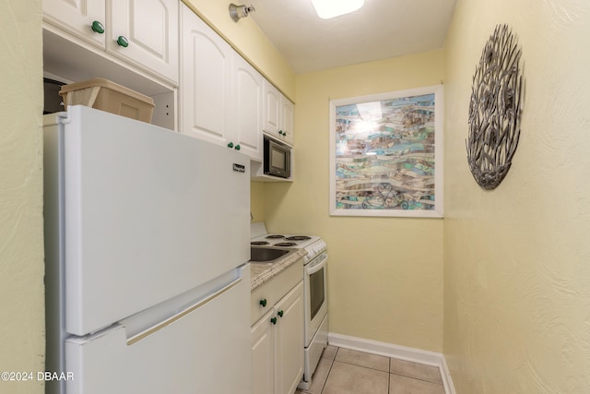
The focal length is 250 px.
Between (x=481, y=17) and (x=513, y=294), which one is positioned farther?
(x=481, y=17)

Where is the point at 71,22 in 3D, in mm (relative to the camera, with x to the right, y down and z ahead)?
(-670, -522, 764)

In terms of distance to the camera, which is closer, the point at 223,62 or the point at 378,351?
the point at 223,62

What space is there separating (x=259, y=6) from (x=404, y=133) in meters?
1.43

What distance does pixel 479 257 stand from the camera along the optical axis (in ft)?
3.63

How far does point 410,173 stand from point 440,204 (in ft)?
1.09

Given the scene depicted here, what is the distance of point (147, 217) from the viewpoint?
1.97 ft

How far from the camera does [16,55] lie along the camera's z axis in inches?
16.6

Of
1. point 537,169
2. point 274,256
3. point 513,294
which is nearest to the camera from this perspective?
point 537,169

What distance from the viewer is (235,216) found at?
95 centimetres

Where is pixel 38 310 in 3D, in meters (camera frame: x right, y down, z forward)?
(-0.44, 0.20, 0.44)

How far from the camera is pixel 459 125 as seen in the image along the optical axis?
1.49 meters

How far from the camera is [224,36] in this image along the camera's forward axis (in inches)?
56.4

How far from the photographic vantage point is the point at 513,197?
30.7 inches

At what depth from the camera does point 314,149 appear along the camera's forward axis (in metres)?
2.42

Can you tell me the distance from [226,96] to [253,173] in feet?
2.00

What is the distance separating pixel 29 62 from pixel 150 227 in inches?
14.4

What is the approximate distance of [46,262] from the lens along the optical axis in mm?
504

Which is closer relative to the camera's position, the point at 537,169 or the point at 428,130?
the point at 537,169

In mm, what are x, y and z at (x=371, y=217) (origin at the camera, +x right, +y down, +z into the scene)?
(678, 179, 2244)

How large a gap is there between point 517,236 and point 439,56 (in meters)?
1.88

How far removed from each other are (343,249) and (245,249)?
57.9 inches

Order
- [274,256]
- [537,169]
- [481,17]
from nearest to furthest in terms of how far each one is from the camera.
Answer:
[537,169] → [481,17] → [274,256]
